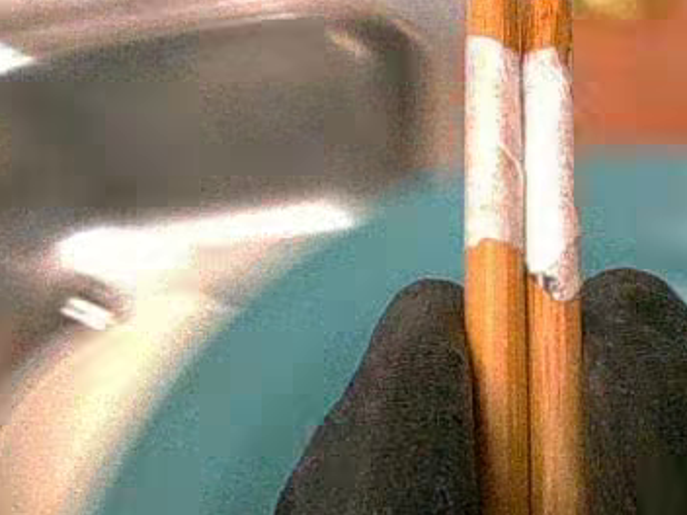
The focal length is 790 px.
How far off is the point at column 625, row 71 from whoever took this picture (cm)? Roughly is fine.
Close to 33 cm.

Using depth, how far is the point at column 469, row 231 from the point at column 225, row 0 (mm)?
Roughly 415 mm in a straight line.

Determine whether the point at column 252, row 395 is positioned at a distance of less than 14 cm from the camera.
No

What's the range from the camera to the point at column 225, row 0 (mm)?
Around 466 mm.

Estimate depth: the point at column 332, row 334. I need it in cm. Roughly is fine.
Roughly 20 cm from the viewpoint.

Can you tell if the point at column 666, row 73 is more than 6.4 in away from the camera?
Yes

